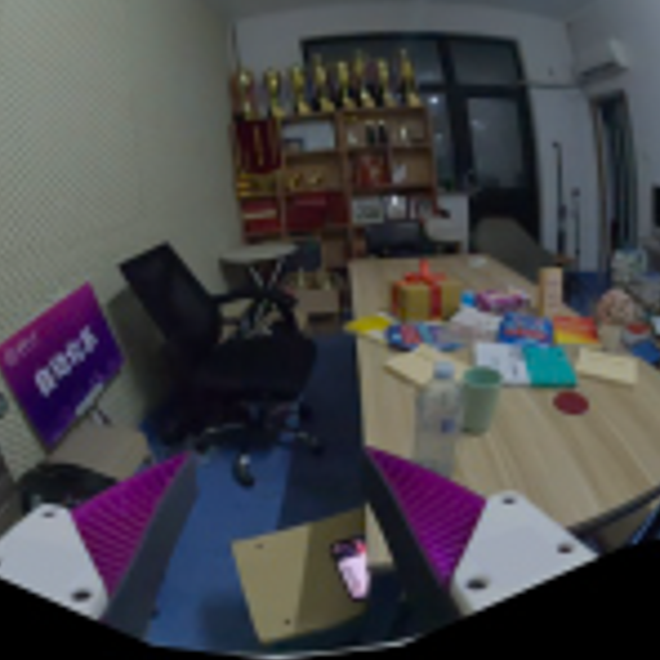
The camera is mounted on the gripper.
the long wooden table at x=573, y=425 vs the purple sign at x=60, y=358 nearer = The long wooden table.
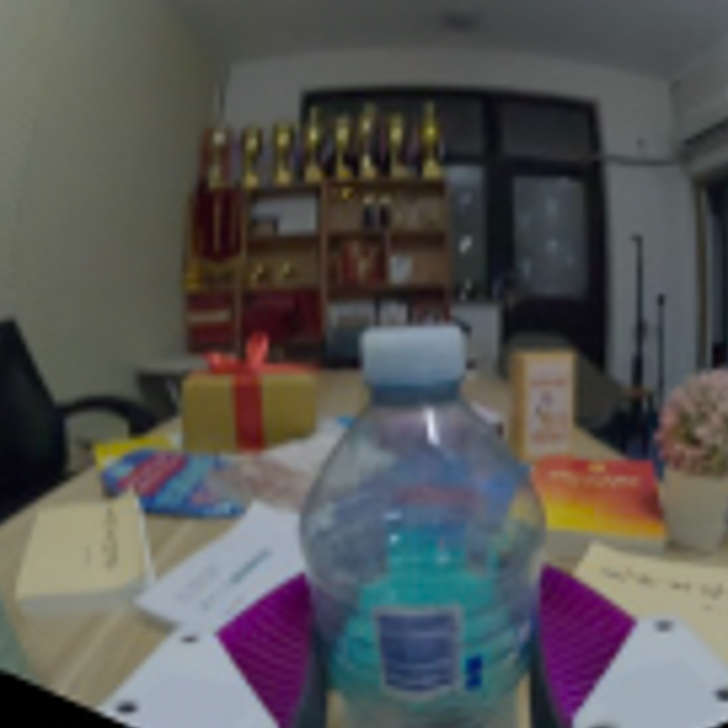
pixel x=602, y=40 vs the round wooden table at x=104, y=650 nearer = The round wooden table at x=104, y=650.
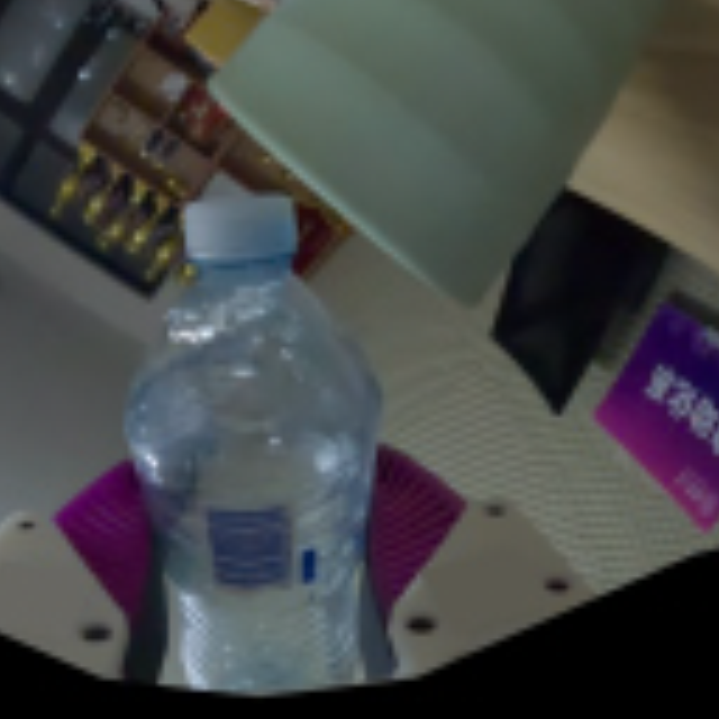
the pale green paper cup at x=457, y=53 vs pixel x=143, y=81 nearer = The pale green paper cup at x=457, y=53.
